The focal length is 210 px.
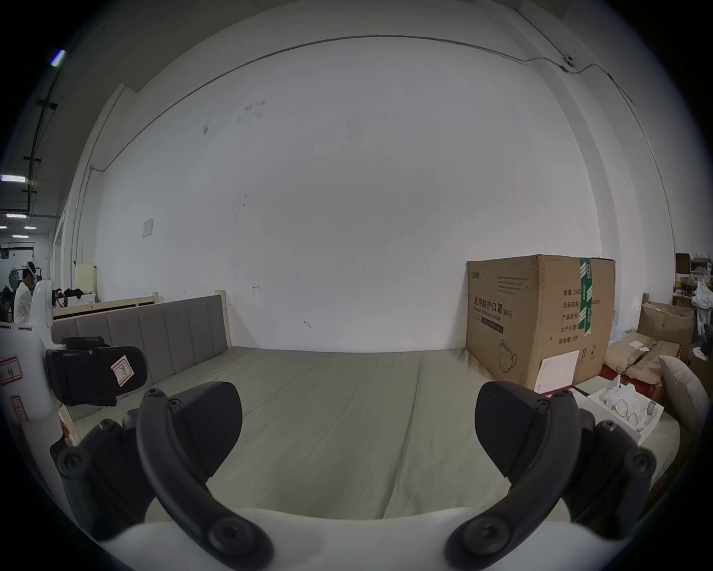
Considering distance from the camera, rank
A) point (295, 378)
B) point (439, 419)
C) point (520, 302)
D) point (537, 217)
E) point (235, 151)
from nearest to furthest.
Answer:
point (439, 419) < point (520, 302) < point (295, 378) < point (537, 217) < point (235, 151)

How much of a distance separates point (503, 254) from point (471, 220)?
0.28 m

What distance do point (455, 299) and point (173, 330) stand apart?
1.52 meters

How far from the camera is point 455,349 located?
107.3 cm

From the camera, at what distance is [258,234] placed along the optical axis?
1203 millimetres

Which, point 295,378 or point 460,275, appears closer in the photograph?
point 295,378

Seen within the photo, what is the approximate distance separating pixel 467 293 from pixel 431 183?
0.67 meters

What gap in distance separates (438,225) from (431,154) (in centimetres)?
45.6

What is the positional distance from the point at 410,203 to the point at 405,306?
578mm

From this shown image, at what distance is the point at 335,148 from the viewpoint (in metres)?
1.12

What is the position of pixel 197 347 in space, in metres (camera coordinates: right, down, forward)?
(-0.886, 0.346, 0.929)

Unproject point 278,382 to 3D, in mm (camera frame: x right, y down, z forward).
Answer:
(-329, 408, 795)

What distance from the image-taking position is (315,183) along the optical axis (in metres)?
1.15

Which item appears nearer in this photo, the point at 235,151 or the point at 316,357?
the point at 316,357

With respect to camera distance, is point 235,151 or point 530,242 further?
point 235,151

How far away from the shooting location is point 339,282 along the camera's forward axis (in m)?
1.17

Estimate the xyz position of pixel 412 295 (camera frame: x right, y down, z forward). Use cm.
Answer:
(30.5, 5.3, 113.0)

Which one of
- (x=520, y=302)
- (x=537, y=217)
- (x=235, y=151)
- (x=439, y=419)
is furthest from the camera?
(x=235, y=151)

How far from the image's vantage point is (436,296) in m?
1.12

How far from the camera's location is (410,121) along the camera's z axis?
1058 mm

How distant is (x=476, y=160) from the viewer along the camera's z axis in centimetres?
103.0

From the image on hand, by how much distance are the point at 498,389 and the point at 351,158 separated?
4.353 feet

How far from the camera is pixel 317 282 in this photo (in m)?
1.18
